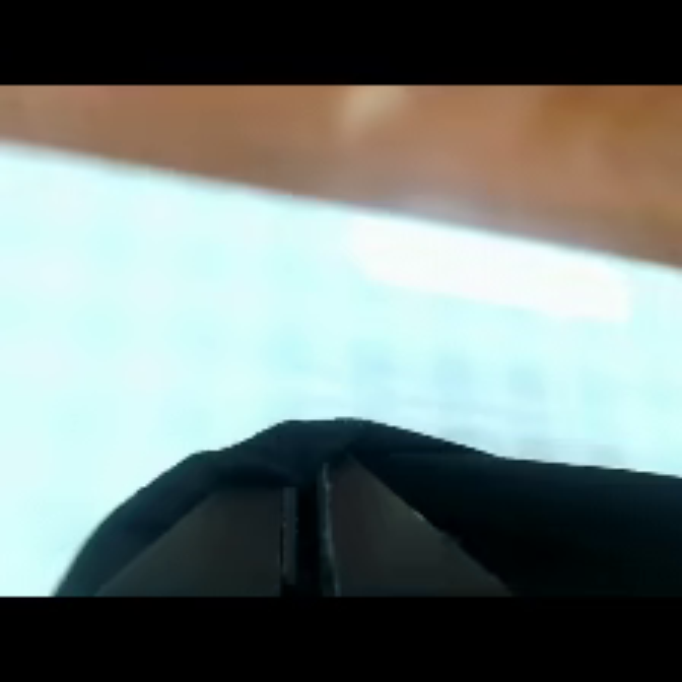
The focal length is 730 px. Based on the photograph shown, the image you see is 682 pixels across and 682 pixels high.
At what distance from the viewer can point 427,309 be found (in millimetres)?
669

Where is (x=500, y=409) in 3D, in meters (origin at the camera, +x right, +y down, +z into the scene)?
(0.160, 0.050, 0.641)

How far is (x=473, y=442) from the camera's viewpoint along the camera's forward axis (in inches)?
24.36

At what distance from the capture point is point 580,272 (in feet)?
2.434

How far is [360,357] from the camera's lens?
62.4 cm

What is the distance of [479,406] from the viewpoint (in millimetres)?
636

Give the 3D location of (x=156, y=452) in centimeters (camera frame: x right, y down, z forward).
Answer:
(-11.7, 7.2, 53.4)

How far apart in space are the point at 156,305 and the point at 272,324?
0.315ft

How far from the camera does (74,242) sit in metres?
0.589

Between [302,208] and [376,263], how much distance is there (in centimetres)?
8.4

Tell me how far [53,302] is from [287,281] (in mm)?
194

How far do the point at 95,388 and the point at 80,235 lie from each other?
135 mm

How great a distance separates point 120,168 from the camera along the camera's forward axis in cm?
63.2

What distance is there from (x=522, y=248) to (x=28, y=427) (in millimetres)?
488

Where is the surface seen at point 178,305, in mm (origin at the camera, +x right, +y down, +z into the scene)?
(-113, -38, 595)

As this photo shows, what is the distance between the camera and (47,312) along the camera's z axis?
0.556 m

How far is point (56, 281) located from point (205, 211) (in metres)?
0.144

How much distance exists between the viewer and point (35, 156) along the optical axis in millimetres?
613
